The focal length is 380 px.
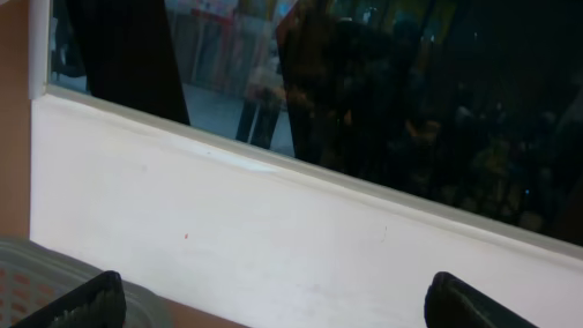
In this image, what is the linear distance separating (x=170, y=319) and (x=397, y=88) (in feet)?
1.616

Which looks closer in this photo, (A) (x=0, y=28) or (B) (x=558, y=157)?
(A) (x=0, y=28)

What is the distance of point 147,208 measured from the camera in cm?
72.7

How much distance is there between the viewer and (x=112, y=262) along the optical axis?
781 mm

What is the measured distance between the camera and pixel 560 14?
1.918 ft

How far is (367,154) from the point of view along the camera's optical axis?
2.249 ft

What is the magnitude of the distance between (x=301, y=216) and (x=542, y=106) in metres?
0.442

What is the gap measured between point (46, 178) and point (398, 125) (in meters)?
0.682

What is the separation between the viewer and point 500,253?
0.674 metres

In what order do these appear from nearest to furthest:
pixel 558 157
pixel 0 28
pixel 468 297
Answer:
pixel 468 297, pixel 0 28, pixel 558 157

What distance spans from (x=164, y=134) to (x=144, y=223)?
197 millimetres

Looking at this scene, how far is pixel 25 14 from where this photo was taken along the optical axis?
23.92 inches

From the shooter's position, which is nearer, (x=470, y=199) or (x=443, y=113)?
(x=443, y=113)

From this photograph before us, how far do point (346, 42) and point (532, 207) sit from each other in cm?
44.6

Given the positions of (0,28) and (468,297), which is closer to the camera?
(468,297)

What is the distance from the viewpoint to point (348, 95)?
65.3 cm

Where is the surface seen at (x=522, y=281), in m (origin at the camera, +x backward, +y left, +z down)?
(-0.686, -0.411, 0.209)

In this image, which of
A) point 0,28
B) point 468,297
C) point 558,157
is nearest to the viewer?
point 468,297

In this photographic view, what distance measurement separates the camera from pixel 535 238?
27.01 inches

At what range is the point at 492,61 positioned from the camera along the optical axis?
0.615m

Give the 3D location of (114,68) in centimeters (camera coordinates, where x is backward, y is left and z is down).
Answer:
(-67.3, 32.7, -17.6)

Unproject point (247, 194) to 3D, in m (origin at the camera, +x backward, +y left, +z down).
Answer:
(-0.693, 0.082, 0.057)

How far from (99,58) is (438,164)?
0.644 metres
